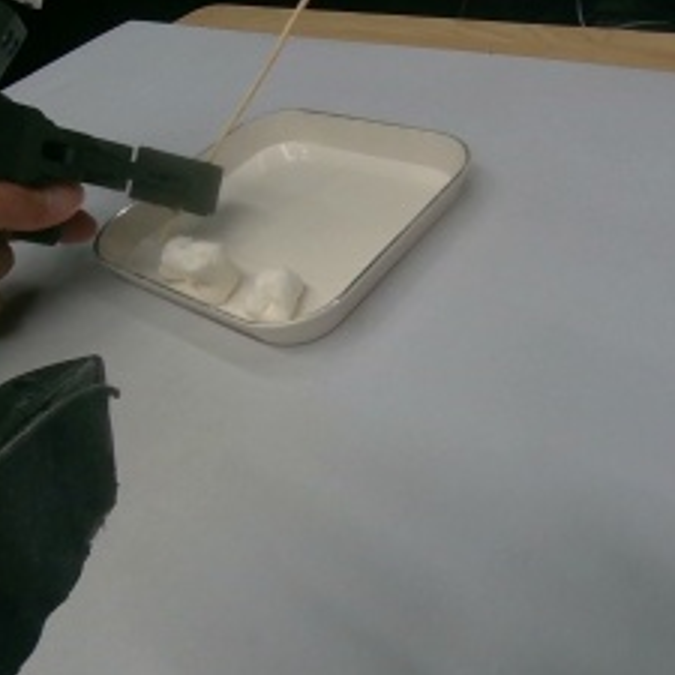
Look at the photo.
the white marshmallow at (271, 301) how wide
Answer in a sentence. For the white marshmallow at (271, 301), the width is 0.8 inches.
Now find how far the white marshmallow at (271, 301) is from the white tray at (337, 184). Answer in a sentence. The real-world distance between the white tray at (337, 184) and the white marshmallow at (271, 301) is approximately 4.1 inches.
